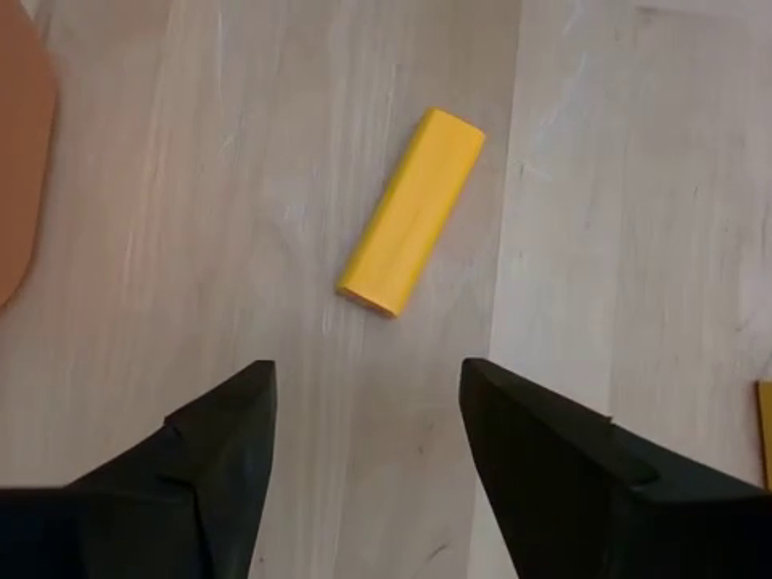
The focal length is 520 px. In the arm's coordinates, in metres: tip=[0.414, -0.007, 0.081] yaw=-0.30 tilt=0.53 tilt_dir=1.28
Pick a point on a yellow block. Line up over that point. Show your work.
Yellow block: pixel (381, 272)
Where the gripper would land: (354, 380)
Error right in the picture ≈ 0.008 m
Error up in the picture ≈ 0.037 m
Picture right, in the arm's axes = (cos(yaw), sin(yaw)) = (cos(-0.30), sin(-0.30)) = (0.955, -0.296)
Picture up, in the arm's axes = (-sin(yaw), cos(yaw)) = (0.296, 0.955)
Move = error right × picture right + error up × picture up = 0.008 × (0.955, -0.296) + 0.037 × (0.296, 0.955) = (0.019, 0.033) m
Goal = tip + move = (0.414, -0.007) + (0.019, 0.033) = (0.433, 0.026) m
Length of the move = √(0.019² + 0.033²) = 0.038 m
Lined up before the move (within 0.02 m)? 0.038 ≥ 0.02, so no
